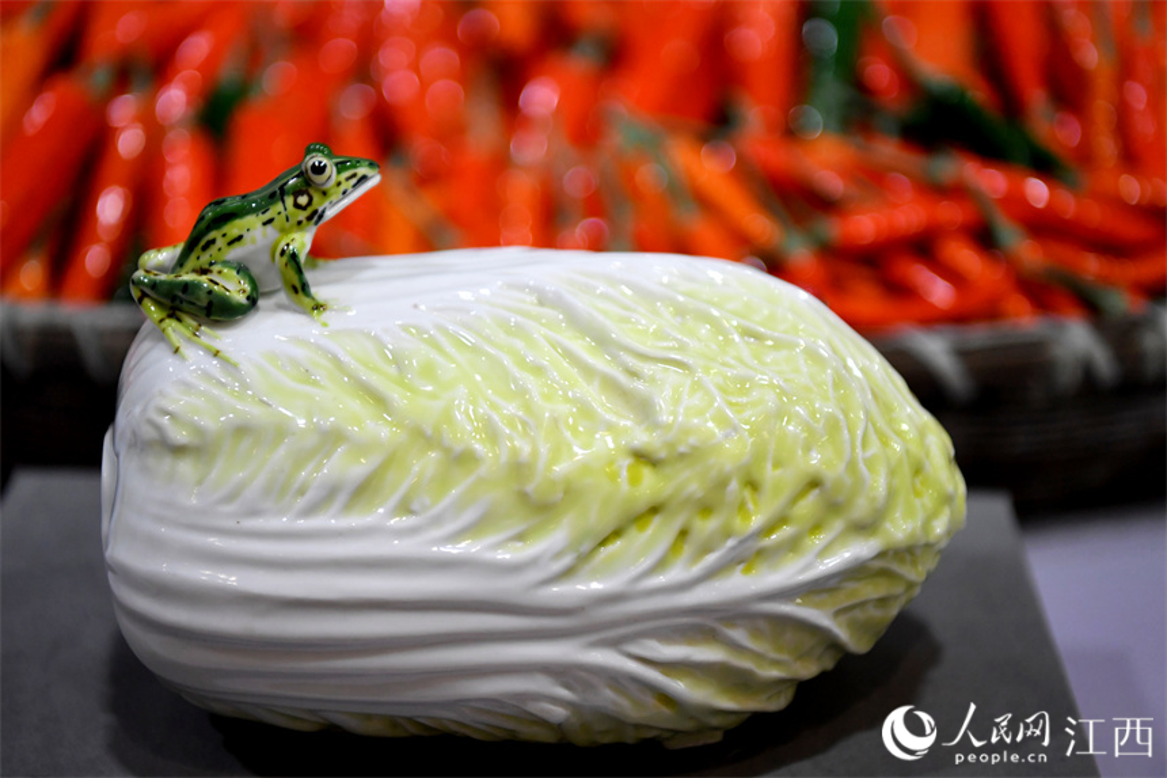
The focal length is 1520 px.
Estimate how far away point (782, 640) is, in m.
0.434
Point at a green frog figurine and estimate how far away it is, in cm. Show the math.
Pixel: (247, 249)
Opposite edges: (149, 319), (367, 159)
Apparent span = sqrt((367 - 149)^2 + (319 - 159)^2) = 270 px
Real span ≈ 7.9 cm
Distance from the camera = focal length * real span / apparent span = 1520 * 7.9 / 270 = 44.5 cm
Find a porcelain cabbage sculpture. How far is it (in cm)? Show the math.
Pixel: (517, 501)
Opposite edges: (103, 528), (958, 481)
Apparent span = sqrt((958 - 103)^2 + (528 - 481)^2) = 856 px
Real span ≈ 23.8 cm
Distance from the camera = focal length * real span / apparent span = 1520 * 23.8 / 856 = 42.3 cm
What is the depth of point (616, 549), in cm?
41.6
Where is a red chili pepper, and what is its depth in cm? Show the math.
Pixel: (109, 208)
Opposite edges: (82, 300), (141, 94)
Apparent span = sqrt((141 - 82)^2 + (300 - 94)^2) = 214 px
Real span ≈ 10.0 cm
Distance from the camera = focal length * real span / apparent span = 1520 * 10.0 / 214 = 71.0 cm
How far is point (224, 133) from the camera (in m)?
0.753
